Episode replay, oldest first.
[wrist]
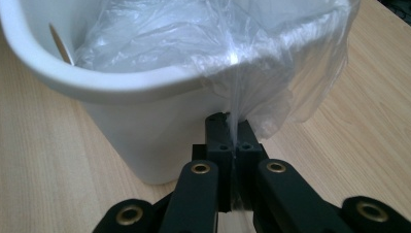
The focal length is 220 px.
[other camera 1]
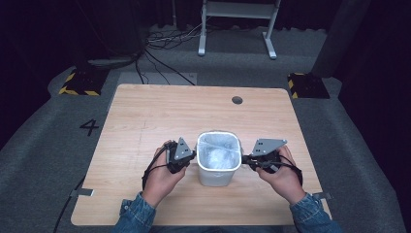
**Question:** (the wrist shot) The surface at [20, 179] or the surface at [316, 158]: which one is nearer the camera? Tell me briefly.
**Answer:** Going with the surface at [20, 179].

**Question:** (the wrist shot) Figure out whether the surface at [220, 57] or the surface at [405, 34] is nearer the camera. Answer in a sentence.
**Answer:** The closer one is the surface at [220, 57].

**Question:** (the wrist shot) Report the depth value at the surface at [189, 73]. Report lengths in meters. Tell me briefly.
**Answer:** Roughly 0.071 m.

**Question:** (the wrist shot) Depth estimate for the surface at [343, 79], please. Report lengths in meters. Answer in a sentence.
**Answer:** The depth is 0.293 m.

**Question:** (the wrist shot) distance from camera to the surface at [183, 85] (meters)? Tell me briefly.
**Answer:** Estimated at 0.071 m.

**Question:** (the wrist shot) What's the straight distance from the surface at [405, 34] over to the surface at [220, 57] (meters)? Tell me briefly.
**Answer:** Close to 0.443 m.

